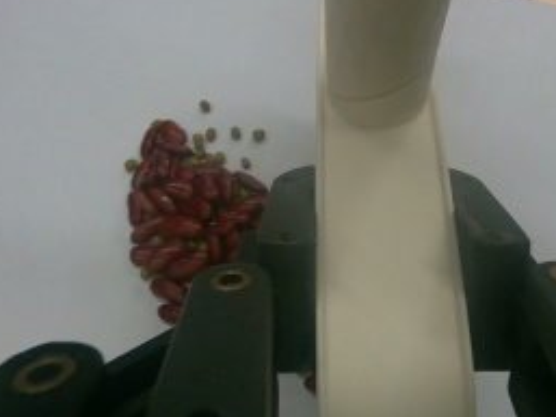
(1) Of the surface at (91, 230) and the surface at (364, 206), which lies nearer to the camera?
Solution: The surface at (364, 206).
(2) What's the range from the camera to the surface at (260, 310)?
Solution: Roughly 67 mm.
(3) How far back from the lens is the surface at (102, 22)?
Solution: Roughly 253 mm.
